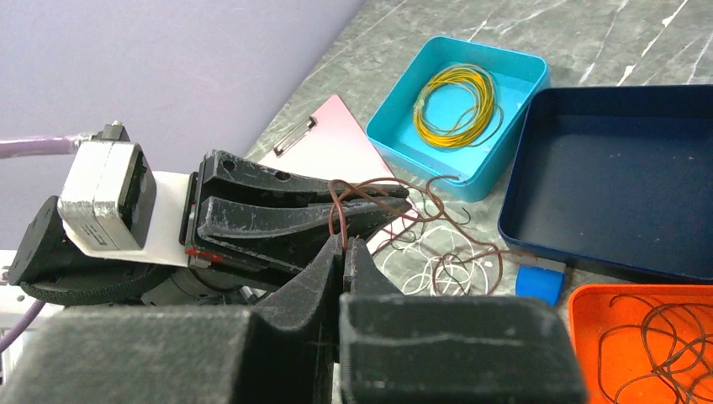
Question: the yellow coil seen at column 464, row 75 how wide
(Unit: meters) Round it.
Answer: 0.11 meters

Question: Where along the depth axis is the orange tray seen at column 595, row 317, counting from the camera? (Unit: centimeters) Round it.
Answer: 35 centimeters

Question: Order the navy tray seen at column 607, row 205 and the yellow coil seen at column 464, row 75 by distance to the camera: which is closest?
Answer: The navy tray

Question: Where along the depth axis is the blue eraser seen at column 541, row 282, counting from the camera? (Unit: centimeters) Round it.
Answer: 37 centimeters

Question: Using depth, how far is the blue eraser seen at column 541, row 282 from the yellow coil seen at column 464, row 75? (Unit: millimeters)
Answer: 309 millimeters

